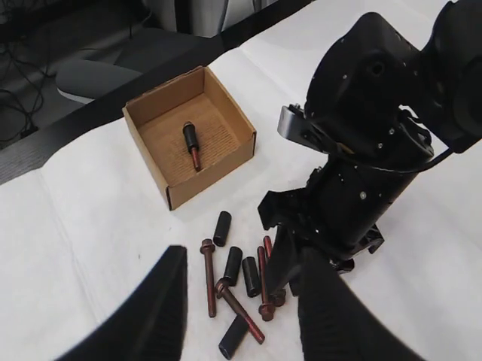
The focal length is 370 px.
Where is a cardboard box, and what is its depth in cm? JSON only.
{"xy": [194, 98], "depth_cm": 57.4}
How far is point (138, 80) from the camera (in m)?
0.60
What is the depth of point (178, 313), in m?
0.10
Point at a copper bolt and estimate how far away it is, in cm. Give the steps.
Position in the image: (223, 291)
Endpoints: (217, 282), (260, 344)
Size in pixels = sqrt((260 - 217)**2 + (344 - 282)**2) = 75 px
Real size ~ 7.0 cm
Depth = focal length * real size / size in pixels = 370 * 7.0 / 75 = 34.5 cm
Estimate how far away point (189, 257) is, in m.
0.41
